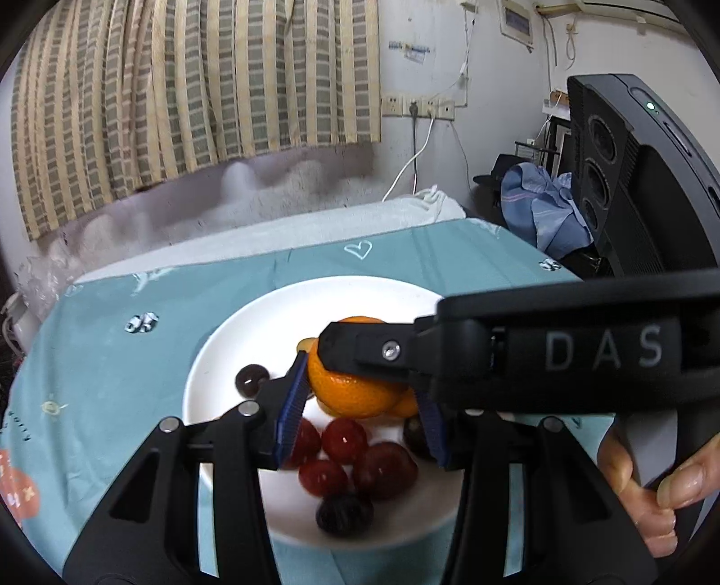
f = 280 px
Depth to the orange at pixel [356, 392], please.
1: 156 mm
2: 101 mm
2
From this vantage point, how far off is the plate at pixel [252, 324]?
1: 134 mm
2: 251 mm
2
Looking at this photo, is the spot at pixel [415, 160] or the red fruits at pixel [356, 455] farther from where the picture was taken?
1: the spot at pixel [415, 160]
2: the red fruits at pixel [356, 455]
1
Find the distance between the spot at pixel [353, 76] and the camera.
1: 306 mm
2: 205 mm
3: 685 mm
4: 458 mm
3
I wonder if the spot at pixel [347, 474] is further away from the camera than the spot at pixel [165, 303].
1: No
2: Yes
1
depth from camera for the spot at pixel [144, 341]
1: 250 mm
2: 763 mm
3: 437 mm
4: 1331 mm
1
